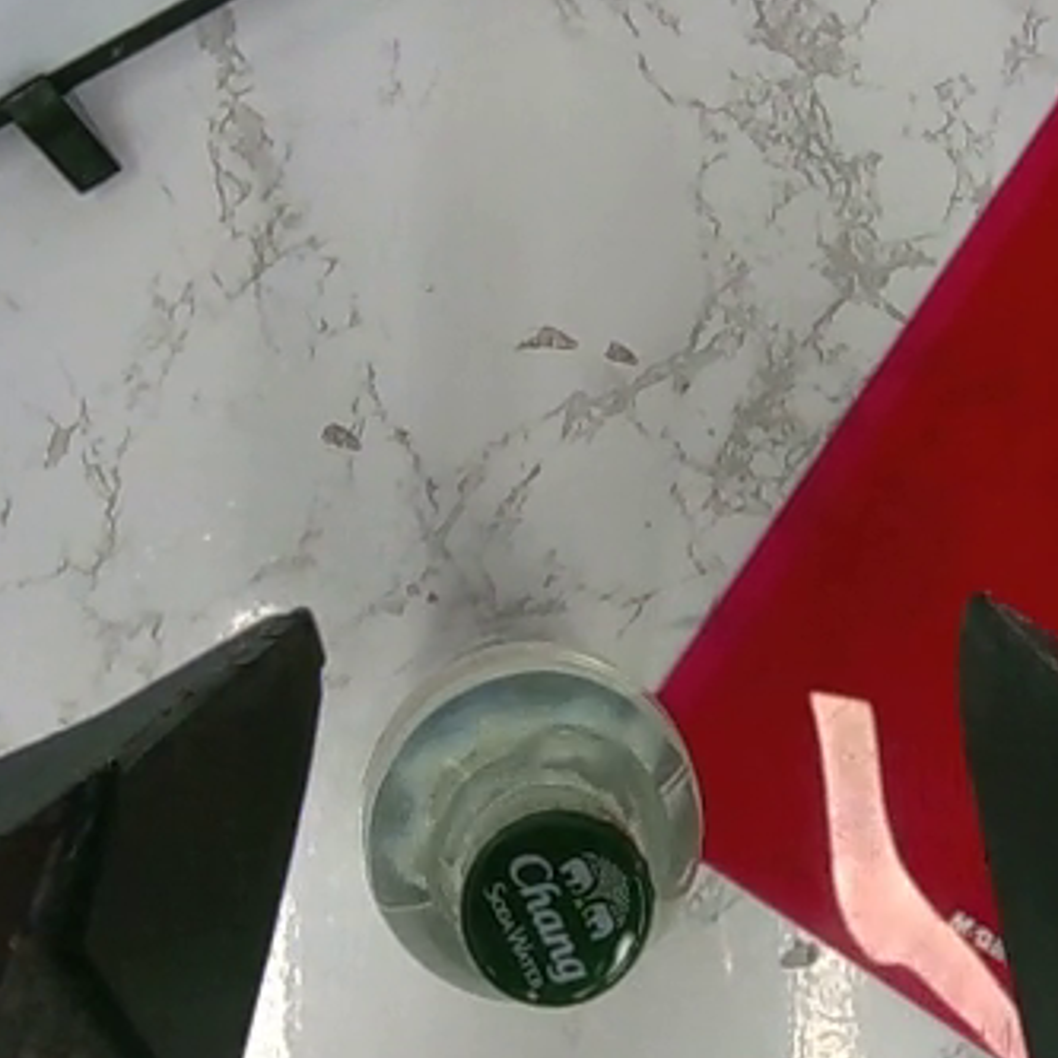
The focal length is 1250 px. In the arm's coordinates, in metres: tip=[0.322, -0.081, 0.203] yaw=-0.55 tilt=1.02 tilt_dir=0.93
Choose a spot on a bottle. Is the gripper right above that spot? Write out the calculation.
Bottle: pixel (535, 795)
Where the gripper would land: (537, 641)
Error right in the picture ≈ -0.010 m
Error up in the picture ≈ -0.022 m
Picture right, in the arm's axes = (cos(yaw), sin(yaw)) = (cos(-0.55), sin(-0.55)) = (0.853, -0.523)
Picture up, in the arm's axes = (-sin(yaw), cos(yaw)) = (0.523, 0.853)
Move = error right × picture right + error up × picture up = -0.010 × (0.853, -0.523) + (-0.022) × (0.523, 0.853) = (-0.020, -0.014) m
Target = tip + move = (0.322, -0.081) + (-0.020, -0.014) = (0.302, -0.095) m
Distance to move = √((-0.020)² + (-0.014)²) = 0.024 m
Lined up (within 0.02 m)? 0.024 ≥ 0.02, so no
